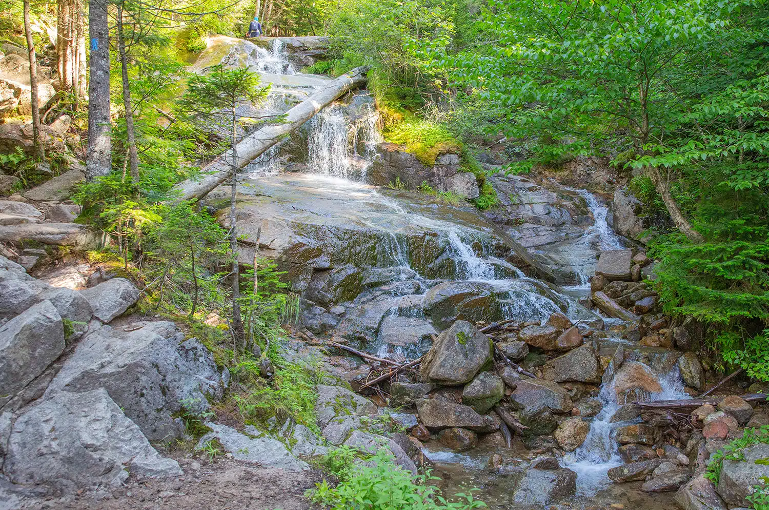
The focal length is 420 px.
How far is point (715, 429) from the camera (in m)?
5.391
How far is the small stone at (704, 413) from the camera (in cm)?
578.9
